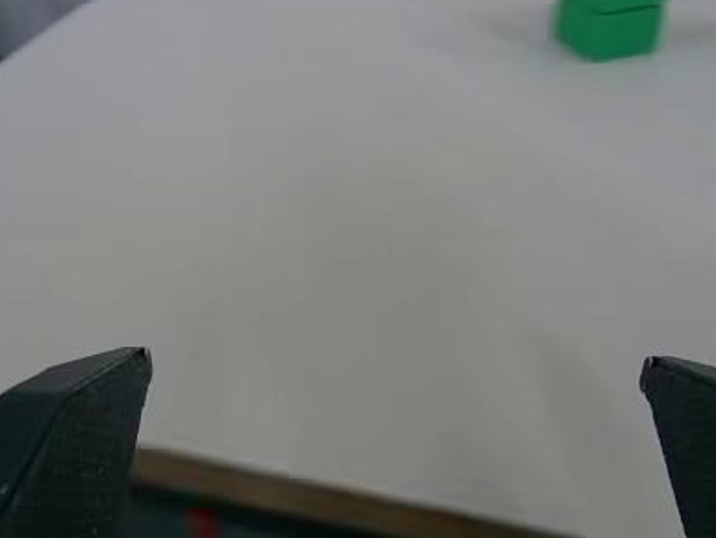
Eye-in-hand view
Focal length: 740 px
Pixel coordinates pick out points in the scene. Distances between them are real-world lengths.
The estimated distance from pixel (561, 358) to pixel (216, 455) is 3.3 in.
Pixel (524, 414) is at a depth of 6.3 in.
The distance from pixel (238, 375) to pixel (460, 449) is 2.2 in.
